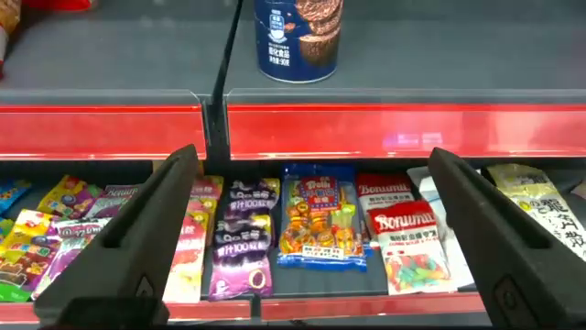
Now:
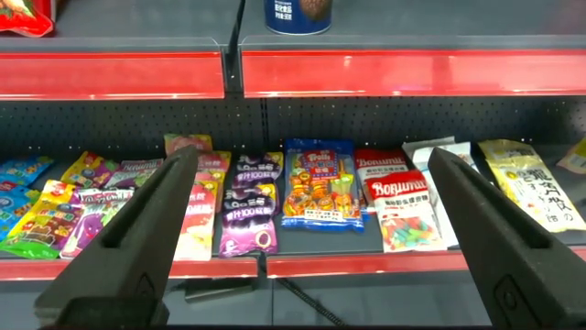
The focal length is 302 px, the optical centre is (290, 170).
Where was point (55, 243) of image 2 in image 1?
[26, 283]
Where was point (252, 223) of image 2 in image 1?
[245, 260]
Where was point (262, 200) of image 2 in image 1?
[256, 233]
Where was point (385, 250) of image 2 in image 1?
[390, 292]
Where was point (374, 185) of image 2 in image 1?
[377, 218]
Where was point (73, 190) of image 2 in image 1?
[50, 220]
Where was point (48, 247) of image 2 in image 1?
[19, 288]
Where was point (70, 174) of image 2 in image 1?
[48, 201]
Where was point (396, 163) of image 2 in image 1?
[400, 191]
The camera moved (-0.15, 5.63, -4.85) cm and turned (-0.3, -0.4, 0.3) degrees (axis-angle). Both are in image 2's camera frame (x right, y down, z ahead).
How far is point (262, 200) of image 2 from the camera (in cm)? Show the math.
In image 1: (256, 233)
Lens distortion: small
Corrected for the turn = (256, 233) rotated by (0.3, 0.4, -0.3) degrees = (258, 231)
Disparity in y = 231 - 200 = 31 px
Pixels from centre = 231 - 170 = 61 px
Depth = (focal length * move down - pixels from centre * move ahead) / disparity = (302 * 5.63 - 61 * (-4.85)) / 31 = (1700.26 - (-295.85)) / 31 = 1996.11 / 31 = 64.4 cm
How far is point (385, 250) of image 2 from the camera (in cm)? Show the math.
In image 1: (390, 292)
Lens distortion: small
Corrected for the turn = (390, 292) rotated by (0.3, 0.4, -0.3) degrees = (393, 290)
Disparity in y = 290 - 250 = 40 px
Pixels from centre = 290 - 170 = 120 px
Depth = (focal length * move down - pixels from centre * move ahead) / disparity = (302 * 5.63 - 120 * (-4.85)) / 40 = (1700.26 - (-582)) / 40 = 2282.26 / 40 = 57.1 cm
